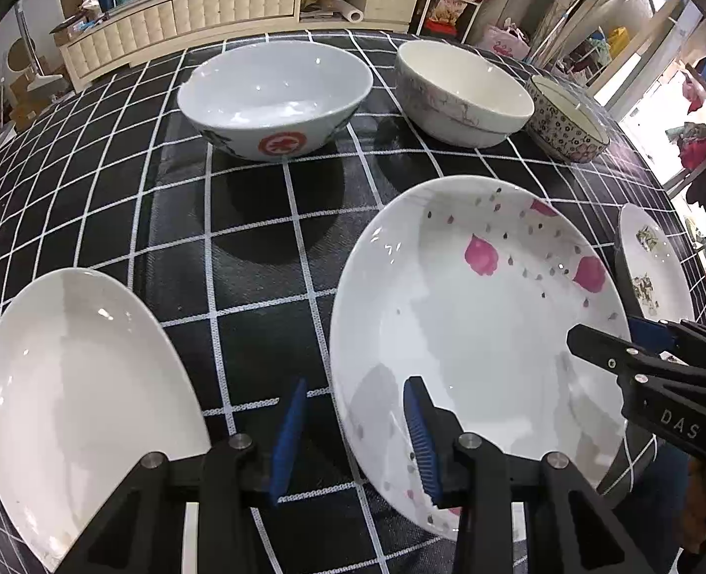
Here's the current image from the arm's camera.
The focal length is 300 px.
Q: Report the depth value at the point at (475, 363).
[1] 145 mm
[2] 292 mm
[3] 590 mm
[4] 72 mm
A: [1]
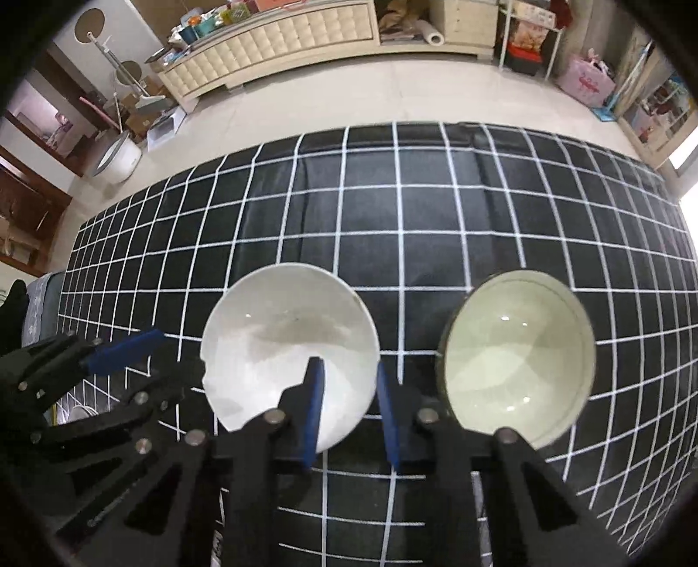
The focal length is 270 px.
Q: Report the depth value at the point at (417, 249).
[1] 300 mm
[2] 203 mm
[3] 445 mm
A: [2]
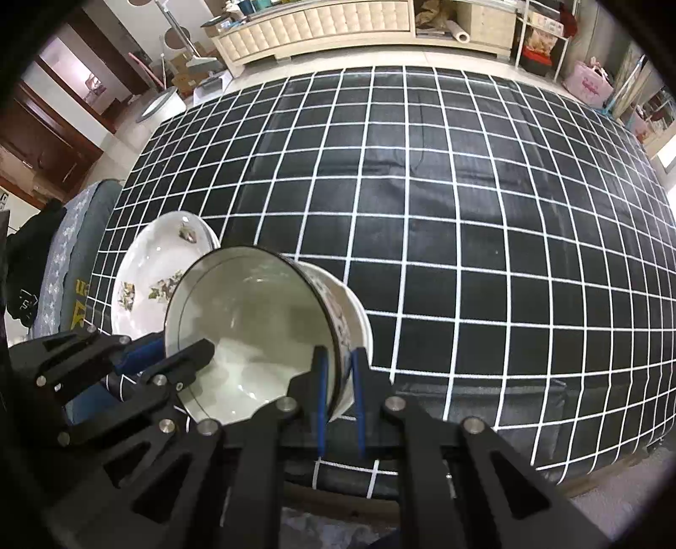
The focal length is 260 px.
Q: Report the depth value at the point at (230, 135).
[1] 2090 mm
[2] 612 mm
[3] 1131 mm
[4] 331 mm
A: [4]
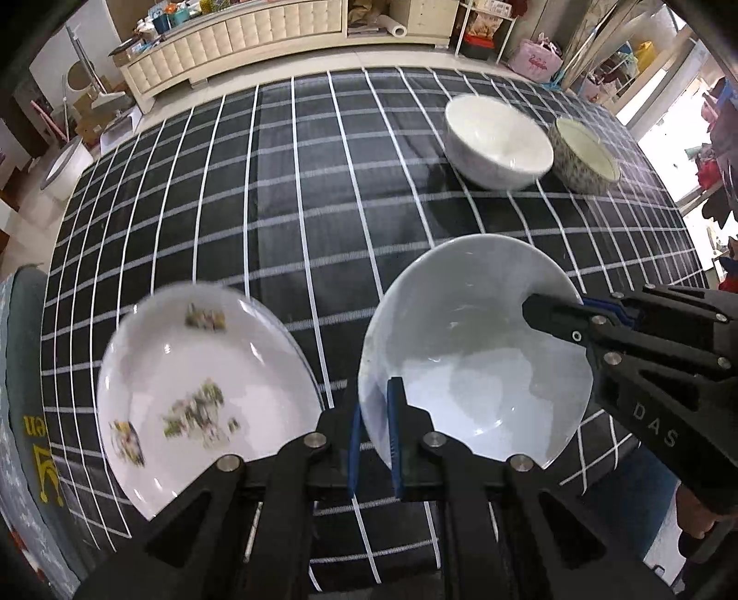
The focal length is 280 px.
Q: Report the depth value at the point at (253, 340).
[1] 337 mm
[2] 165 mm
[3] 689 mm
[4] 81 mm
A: [2]
